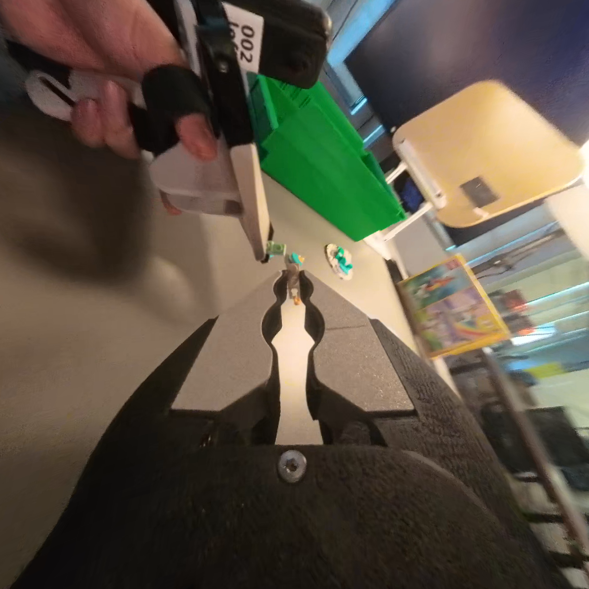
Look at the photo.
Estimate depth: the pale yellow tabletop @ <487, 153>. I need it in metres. 0.511 metres from the camera.
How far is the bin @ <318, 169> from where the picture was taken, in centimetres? Looks like 34.1 centimetres.
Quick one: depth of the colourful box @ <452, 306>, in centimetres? That's 51.5 centimetres.
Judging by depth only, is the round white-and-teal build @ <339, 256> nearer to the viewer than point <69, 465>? No.
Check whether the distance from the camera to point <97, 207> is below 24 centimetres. Yes.
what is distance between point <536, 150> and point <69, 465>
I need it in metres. Roughly 0.746 metres in a straight line.
